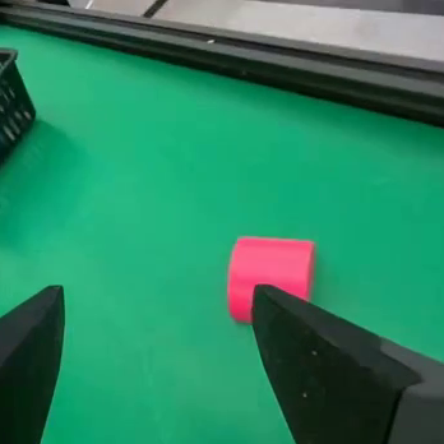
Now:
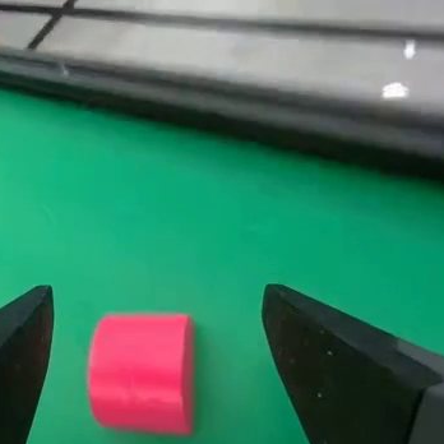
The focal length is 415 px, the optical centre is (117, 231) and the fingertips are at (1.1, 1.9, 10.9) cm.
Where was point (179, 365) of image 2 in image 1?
[305, 277]
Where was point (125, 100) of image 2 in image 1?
[260, 65]
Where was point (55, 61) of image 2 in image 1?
[196, 31]
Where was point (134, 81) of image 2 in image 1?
[268, 49]
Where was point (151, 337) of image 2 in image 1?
[280, 255]
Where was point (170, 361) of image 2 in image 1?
[295, 274]
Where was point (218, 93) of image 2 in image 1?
[348, 61]
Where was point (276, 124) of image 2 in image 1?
[401, 89]
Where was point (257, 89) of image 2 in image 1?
[382, 56]
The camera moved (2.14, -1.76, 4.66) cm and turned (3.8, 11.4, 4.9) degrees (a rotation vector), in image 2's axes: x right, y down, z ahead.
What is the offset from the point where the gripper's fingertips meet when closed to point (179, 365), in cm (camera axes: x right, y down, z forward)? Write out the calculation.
Same point in image 1: (305, 277)
Lens distortion: small
Corrected for the turn = (305, 277) rotated by (-3.8, -11.4, -4.9) degrees = (218, 289)
Disparity in y = 289 - 365 = -76 px
Pixels from centre = 289 - 231 = 58 px
Depth = (focal length * move down - pixels from centre * move ahead) / disparity = (415 * (-1.76) - 58 * 4.66) / (-76) = (-730.4 - 270.28) / (-76) = -1000.68 / (-76) = 13.2 cm
Right of the camera = (x - centre x) * depth / focal length = (179 - 117) * 13.2 / 415 = 2.0 cm
Down from the camera = (y - centre y) * depth / focal length = (365 - 231) * 13.2 / 415 = 4.3 cm
From the fingertips = (right, down, depth) - fingertips = (2.0, 4.3, 13.2) - (1.1, 1.9, 10.9) = (0.9, 2.4, 2.3) cm
If I closed now, would that point be between the fingertips? no
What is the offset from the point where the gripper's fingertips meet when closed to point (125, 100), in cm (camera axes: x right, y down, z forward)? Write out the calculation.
Same point in image 1: (260, 65)
Lens distortion: small
Corrected for the turn = (260, 65) rotated by (-3.8, -11.4, -4.9) degrees = (158, 95)
Disparity in x = 158 - 125 = 33 px
Pixels from centre = 158 - 117 = 41 px
Depth = (focal length * move right - pixels from centre * move ahead) / disparity = (415 * 2.14 - 41 * 4.66) / 33 = (888.1 - 191.06) / 33 = 697.04 / 33 = 21.1 cm
Right of the camera = (x - centre x) * depth / focal length = (125 - 117) * 21.1 / 415 = 0.4 cm
Down from the camera = (y - centre y) * depth / focal length = (100 - 231) * 21.1 / 415 = -6.7 cm
From the fingertips = (right, down, depth) - fingertips = (0.4, -6.7, 21.1) - (1.1, 1.9, 10.9) = (-0.7, -8.6, 10.2) cm
If I closed now, would that point be between the fingertips? no
